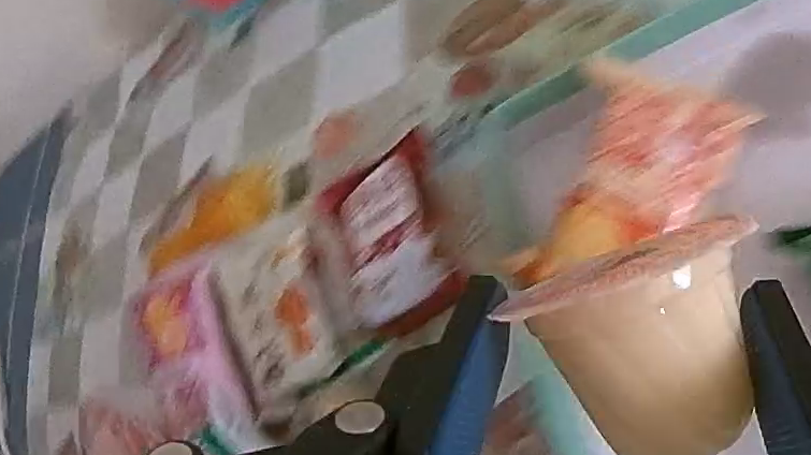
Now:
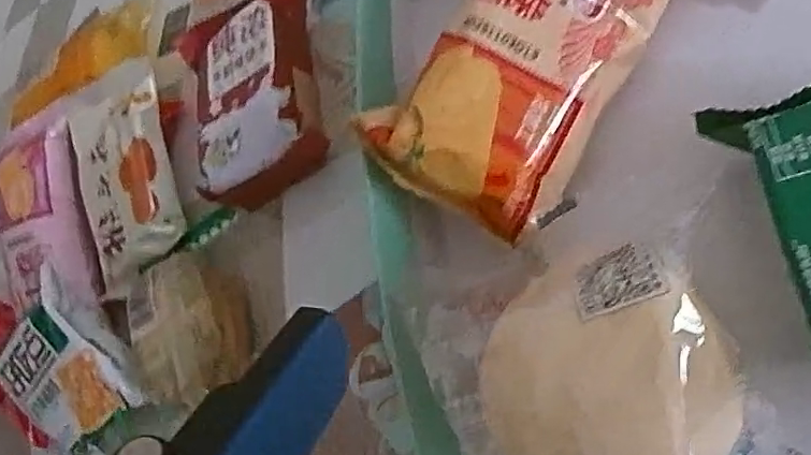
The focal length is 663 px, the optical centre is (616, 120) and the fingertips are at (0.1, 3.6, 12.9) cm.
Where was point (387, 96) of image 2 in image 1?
[519, 239]
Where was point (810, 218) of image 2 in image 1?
out of view
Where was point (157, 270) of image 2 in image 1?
[320, 393]
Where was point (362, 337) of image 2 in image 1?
[514, 434]
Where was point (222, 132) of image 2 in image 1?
[375, 276]
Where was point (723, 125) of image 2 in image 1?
[792, 239]
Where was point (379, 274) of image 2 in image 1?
[531, 377]
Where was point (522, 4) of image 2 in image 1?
[630, 163]
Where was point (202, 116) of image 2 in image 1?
[350, 262]
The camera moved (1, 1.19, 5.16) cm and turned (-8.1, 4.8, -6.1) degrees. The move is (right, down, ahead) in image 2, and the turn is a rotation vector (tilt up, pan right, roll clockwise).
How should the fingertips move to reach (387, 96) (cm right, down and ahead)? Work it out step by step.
In image 1: (519, 239)
Lens distortion: too large to triangulate
Depth by eye: about 18.8 cm
Right of the camera: about -6.8 cm
Down from the camera: about -0.7 cm
From the fingertips = (right, down, depth) - fingertips = (-6.8, -0.7, 18.8) - (0.1, 3.6, 12.9) = (-6.9, -4.3, 5.9) cm
Between the fingers? no
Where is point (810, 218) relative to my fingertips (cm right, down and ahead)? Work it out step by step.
In image 1: out of view, so can't triangulate
Depth by eye: about 13.5 cm
Right of the camera: about 4.1 cm
Down from the camera: about 2.1 cm
From the fingertips = (right, down, depth) - fingertips = (4.1, 2.1, 13.5) - (0.1, 3.6, 12.9) = (4.0, -1.5, 0.6) cm
Between the fingers? maybe
